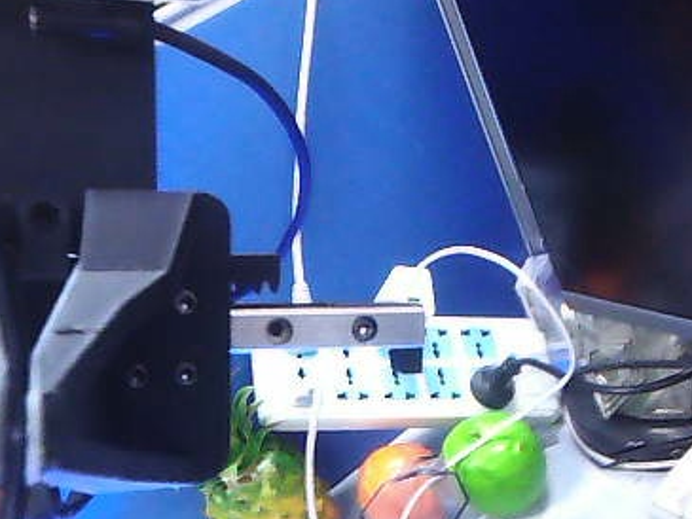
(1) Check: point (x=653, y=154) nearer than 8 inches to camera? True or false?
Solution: False.
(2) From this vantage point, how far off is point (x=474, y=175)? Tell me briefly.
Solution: I'd say 33.0 inches.
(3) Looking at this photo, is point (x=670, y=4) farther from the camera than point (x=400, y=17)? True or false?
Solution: False.
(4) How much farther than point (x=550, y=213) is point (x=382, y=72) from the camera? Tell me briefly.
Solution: Something like 7.3 inches.
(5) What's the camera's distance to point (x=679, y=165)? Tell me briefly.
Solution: Depth: 18.5 inches.
